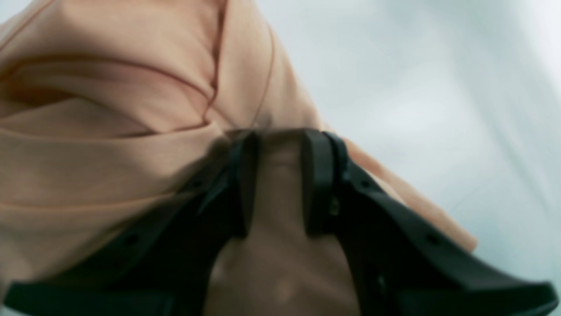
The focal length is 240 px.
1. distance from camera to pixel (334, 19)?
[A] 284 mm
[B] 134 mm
B
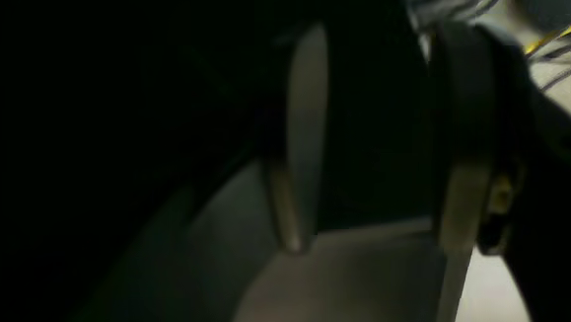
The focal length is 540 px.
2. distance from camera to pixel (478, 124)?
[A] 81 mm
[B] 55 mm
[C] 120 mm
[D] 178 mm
A
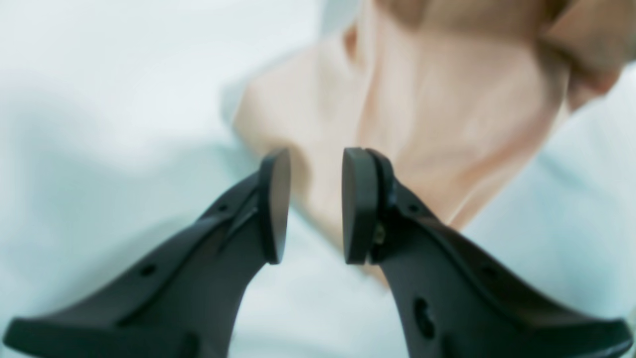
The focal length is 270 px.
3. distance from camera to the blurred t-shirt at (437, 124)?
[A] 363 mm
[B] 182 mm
B
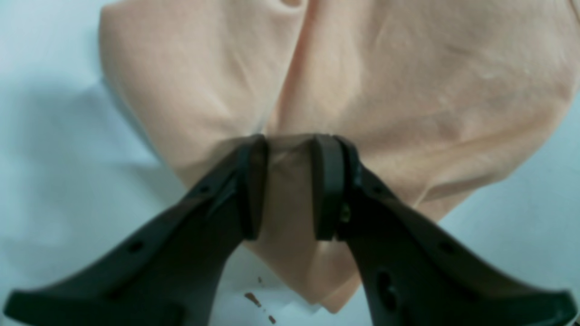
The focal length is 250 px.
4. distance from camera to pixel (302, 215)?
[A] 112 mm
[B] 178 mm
A
